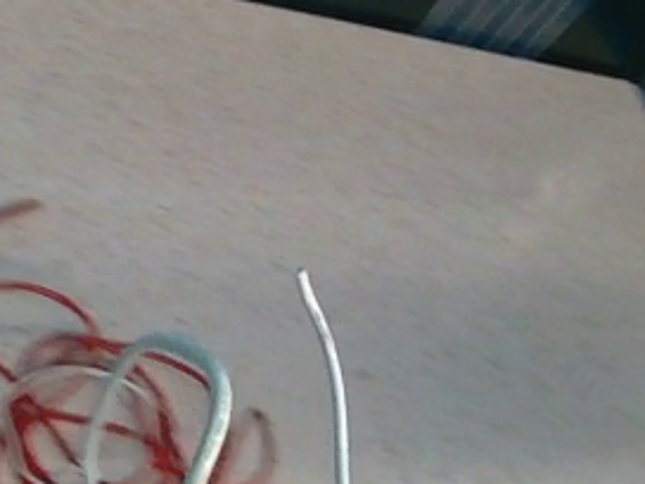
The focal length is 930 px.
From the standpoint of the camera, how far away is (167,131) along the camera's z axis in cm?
53.3

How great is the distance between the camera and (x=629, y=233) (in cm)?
72.9

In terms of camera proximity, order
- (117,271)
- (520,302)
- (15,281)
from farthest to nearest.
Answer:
(520,302) → (117,271) → (15,281)

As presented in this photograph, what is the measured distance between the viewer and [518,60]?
794 mm

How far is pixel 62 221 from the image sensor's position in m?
0.457

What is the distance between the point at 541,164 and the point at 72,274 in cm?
40.2

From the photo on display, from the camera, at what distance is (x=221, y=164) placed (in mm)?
542

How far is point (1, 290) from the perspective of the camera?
1.363 ft

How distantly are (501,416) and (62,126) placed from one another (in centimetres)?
29.7

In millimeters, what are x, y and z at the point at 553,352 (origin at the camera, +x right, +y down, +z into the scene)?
(140, 69, 606)

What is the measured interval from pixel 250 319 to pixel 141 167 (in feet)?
0.343

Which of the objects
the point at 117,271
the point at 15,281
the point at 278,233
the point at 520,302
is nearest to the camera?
the point at 15,281

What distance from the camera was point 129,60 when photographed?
54.9cm

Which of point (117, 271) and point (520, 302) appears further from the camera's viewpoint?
point (520, 302)

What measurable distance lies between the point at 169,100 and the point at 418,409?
0.748ft

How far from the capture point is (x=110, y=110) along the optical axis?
1.702 ft

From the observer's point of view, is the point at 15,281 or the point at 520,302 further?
the point at 520,302

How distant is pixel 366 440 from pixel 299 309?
0.078m

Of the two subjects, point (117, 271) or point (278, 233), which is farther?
point (278, 233)

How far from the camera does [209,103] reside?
22.33 inches

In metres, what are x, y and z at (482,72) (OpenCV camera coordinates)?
(0.119, -0.130, 0.753)

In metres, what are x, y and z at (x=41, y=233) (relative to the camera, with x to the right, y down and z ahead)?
(-0.140, -0.004, 0.446)

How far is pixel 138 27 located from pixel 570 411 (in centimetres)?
35.1
